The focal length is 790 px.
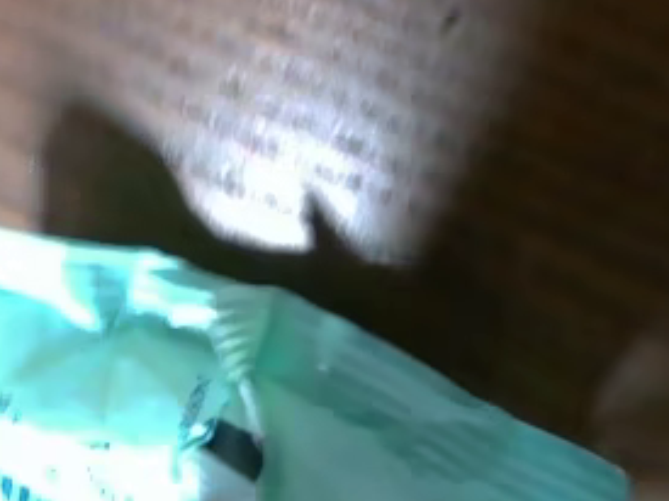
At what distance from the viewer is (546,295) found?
8.8cm

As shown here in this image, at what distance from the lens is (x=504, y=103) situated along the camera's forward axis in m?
0.08

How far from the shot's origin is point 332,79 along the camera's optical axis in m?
0.09

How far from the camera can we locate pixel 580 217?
8.4 cm

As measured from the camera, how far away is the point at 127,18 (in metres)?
0.09

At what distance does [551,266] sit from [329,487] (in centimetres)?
3.4

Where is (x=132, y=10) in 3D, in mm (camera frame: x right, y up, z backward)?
(-22, 27, -89)

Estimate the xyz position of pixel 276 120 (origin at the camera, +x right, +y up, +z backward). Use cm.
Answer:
(-0.7, 1.4, -8.9)

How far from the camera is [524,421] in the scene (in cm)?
9.4

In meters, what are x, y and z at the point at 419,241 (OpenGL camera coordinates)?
(0.010, 0.001, -0.090)

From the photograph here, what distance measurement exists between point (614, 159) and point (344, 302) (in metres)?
0.03

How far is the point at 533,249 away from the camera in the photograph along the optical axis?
8.7 cm

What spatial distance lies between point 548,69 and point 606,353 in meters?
0.03

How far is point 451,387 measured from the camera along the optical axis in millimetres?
92

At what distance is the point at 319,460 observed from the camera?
0.267ft

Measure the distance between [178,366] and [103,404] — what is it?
0.033 ft

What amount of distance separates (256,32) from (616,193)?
4.2 cm
